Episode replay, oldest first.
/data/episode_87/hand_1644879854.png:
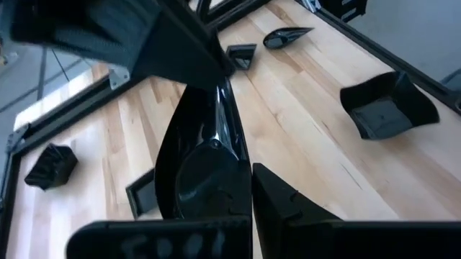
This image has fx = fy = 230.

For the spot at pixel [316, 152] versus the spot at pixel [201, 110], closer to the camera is the spot at pixel [201, 110].
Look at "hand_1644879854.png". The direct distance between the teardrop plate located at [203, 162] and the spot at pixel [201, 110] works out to 0.026m.
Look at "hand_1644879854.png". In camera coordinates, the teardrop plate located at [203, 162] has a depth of 0.117m.
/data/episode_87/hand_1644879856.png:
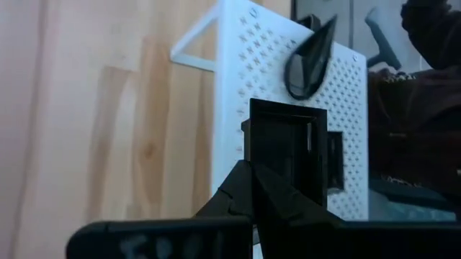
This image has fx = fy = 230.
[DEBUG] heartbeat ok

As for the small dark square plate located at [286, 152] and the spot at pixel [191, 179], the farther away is the spot at pixel [191, 179].
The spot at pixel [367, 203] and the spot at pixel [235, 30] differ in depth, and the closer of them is the spot at pixel [235, 30].
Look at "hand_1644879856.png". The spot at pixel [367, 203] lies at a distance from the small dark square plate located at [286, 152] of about 0.229m.
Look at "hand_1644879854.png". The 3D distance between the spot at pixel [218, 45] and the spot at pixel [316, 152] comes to 0.243m.
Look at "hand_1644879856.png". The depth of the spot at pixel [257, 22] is 0.211m.
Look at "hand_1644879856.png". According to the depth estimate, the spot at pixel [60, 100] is 0.250m from the camera.
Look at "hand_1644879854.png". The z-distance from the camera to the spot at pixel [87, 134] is 0.503m.
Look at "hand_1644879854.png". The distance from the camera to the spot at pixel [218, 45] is 0.126m.
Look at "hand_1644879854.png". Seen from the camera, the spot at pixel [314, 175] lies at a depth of 0.307m.
